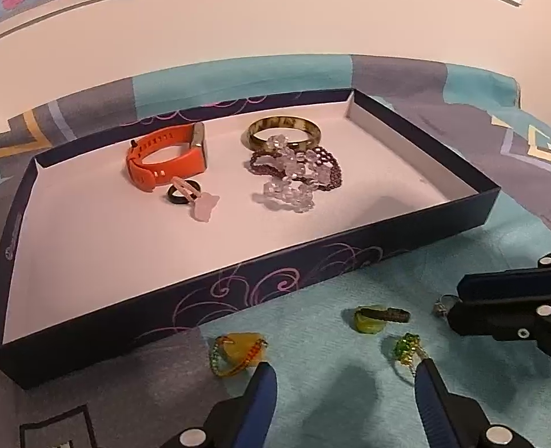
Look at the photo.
For this photo, is pixel [360, 250] or pixel [436, 113] closer to the camera?
Pixel [360, 250]
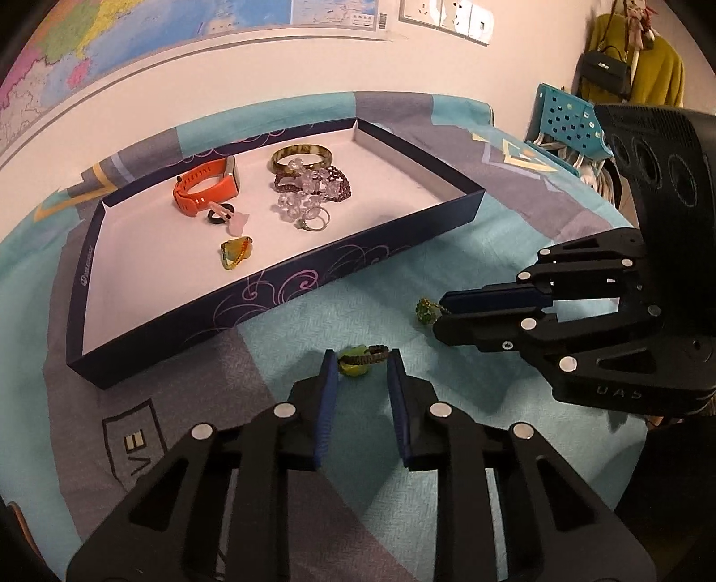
For this photo, is pixel [293, 58] or pixel [404, 449] closer to the camera?
Pixel [404, 449]
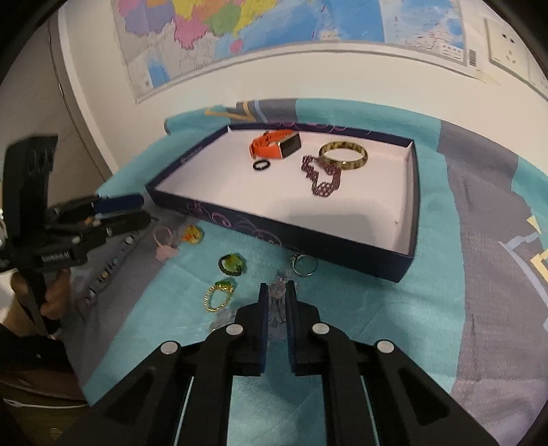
For this photo, is pixel [226, 308] or pixel [310, 316] closer to the camera?
Pixel [310, 316]
